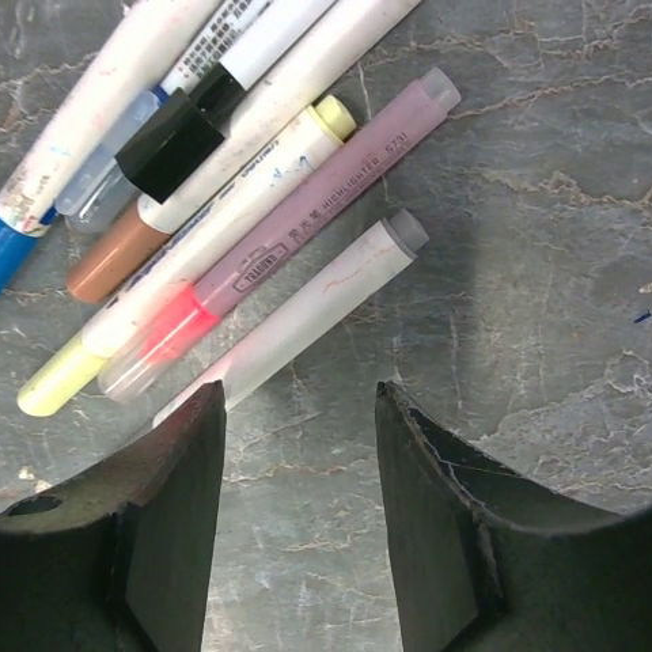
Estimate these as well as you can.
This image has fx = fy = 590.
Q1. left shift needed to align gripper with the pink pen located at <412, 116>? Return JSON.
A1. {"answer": false}

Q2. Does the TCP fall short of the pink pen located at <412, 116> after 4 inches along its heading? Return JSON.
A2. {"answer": false}

